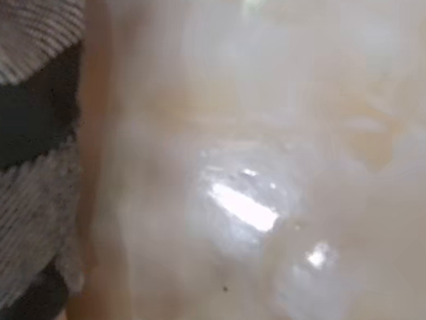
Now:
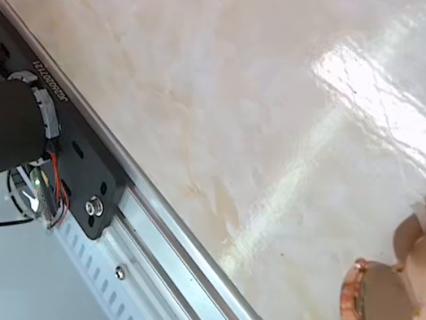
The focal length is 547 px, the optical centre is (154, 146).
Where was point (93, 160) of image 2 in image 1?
out of view
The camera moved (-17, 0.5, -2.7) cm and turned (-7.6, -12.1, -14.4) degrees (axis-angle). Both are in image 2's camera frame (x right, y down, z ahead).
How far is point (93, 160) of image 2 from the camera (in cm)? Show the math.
Match in image 1: out of view, so can't triangulate
Depth by eye ~ 38.0 cm
